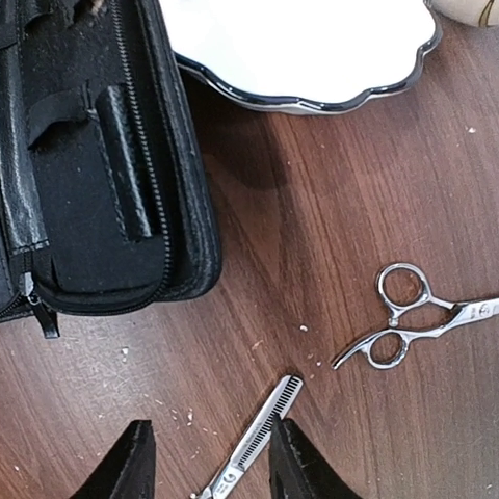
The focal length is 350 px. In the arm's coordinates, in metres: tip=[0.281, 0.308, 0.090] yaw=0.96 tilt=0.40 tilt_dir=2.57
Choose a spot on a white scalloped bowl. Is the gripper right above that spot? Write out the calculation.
White scalloped bowl: pixel (289, 56)
Where the gripper would land: (214, 355)
Offset right in the image: about 0.033 m
Offset up in the image: about 0.126 m
Image right, in the arm's axes = (cos(yaw), sin(yaw)) = (cos(0.96), sin(0.96)) = (0.574, 0.819)
Image up, in the arm's axes = (-sin(yaw), cos(yaw)) = (-0.819, 0.574)
Move = offset right * image right + offset up * image up = 0.033 * (0.574, 0.819) + 0.126 * (-0.819, 0.574) = (-0.084, 0.099) m
Target = tip + move = (0.281, 0.308) + (-0.084, 0.099) = (0.197, 0.407) m
Length of the move = sqrt((-0.084)^2 + 0.099^2) = 0.130 m
Lined up (within 0.02 m)? 0.130 >= 0.02, so no
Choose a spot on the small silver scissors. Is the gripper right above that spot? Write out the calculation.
Small silver scissors: pixel (465, 312)
Where the gripper would land: (214, 355)
Offset right in the image: about 0.143 m
Offset up in the image: about 0.014 m
Image right, in the arm's axes = (cos(yaw), sin(yaw)) = (cos(0.96), sin(0.96)) = (0.574, 0.819)
Image up, in the arm's axes = (-sin(yaw), cos(yaw)) = (-0.819, 0.574)
Move = offset right * image right + offset up * image up = 0.143 * (0.574, 0.819) + 0.014 * (-0.819, 0.574) = (0.071, 0.125) m
Target = tip + move = (0.281, 0.308) + (0.071, 0.125) = (0.352, 0.433) m
Length of the move = sqrt(0.071^2 + 0.125^2) = 0.144 m
Lined up (within 0.02 m)? 0.144 >= 0.02, so no
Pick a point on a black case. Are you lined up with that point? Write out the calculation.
Black case: pixel (37, 120)
Where the gripper would land: (214, 355)
Offset right in the image: about -0.073 m
Offset up in the image: about 0.110 m
Image right, in the arm's axes = (cos(yaw), sin(yaw)) = (cos(0.96), sin(0.96)) = (0.574, 0.819)
Image up, in the arm's axes = (-sin(yaw), cos(yaw)) = (-0.819, 0.574)
Move = offset right * image right + offset up * image up = -0.073 * (0.574, 0.819) + 0.110 * (-0.819, 0.574) = (-0.132, 0.003) m
Target = tip + move = (0.281, 0.308) + (-0.132, 0.003) = (0.149, 0.311) m
Length of the move = sqrt((-0.132)^2 + 0.003^2) = 0.132 m
Lined up (within 0.02 m)? 0.132 >= 0.02, so no
